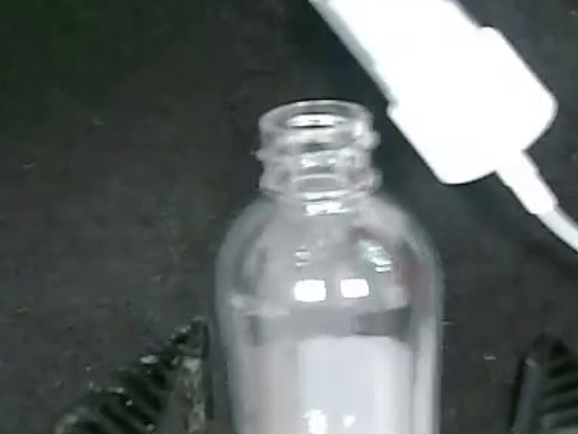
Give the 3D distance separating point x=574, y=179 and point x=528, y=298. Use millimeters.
30 millimeters
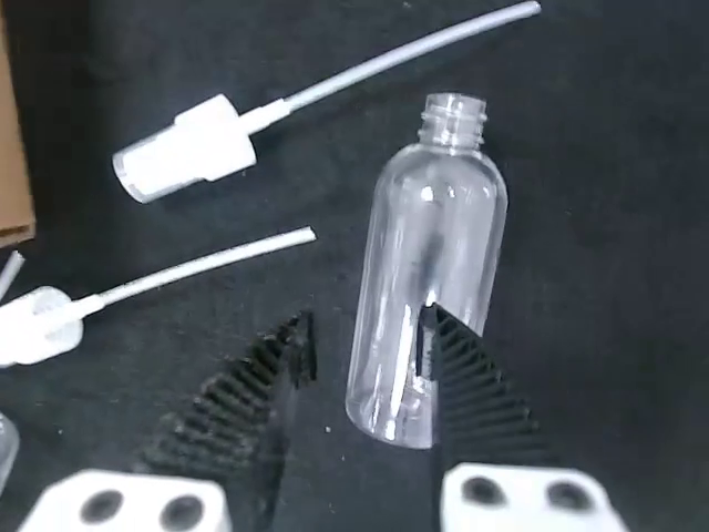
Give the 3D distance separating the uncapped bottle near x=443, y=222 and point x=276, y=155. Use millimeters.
67 millimeters
